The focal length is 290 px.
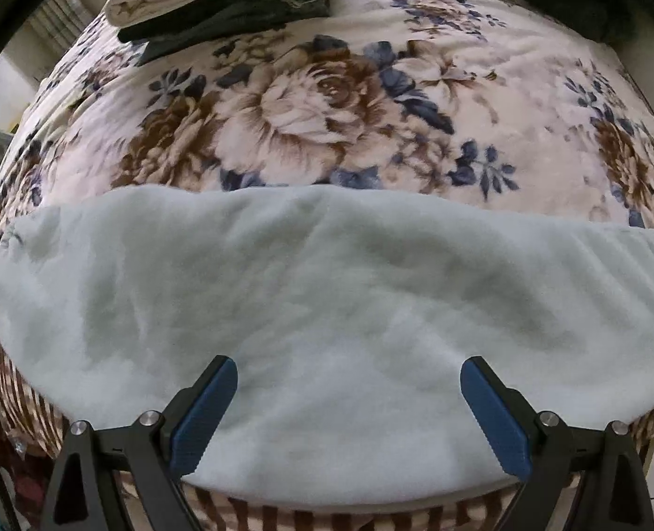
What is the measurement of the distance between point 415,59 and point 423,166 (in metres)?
0.157

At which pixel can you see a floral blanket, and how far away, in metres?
[326,98], 0.246 metres

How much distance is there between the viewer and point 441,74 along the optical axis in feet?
0.801

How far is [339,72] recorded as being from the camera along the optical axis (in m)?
0.255

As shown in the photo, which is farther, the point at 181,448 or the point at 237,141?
the point at 237,141

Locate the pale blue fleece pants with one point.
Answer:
[336,313]

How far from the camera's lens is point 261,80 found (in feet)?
0.860

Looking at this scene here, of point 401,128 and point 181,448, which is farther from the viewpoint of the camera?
point 401,128

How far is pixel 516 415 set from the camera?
0.064m

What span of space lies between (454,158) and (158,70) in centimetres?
41.3

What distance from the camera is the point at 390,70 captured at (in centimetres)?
25.0

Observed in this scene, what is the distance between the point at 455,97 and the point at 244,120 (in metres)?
0.214

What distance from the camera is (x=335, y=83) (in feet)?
0.823

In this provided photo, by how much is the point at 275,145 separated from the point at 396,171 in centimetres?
10.9

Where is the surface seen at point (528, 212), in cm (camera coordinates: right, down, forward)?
(17.7, -4.9, 20.3)

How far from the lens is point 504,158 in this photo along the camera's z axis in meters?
0.215

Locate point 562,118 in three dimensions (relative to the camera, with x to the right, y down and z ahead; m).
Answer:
(0.281, -0.185, 0.222)

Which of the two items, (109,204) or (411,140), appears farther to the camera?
(411,140)

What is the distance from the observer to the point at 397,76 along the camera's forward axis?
247 mm
